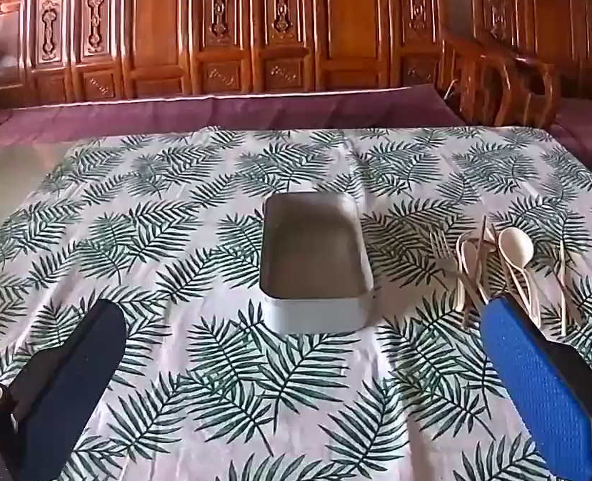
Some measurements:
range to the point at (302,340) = 0.471 metres.
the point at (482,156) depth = 0.801 metres.
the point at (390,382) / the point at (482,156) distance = 0.559 metres.
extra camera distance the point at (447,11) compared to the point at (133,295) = 0.826 metres.
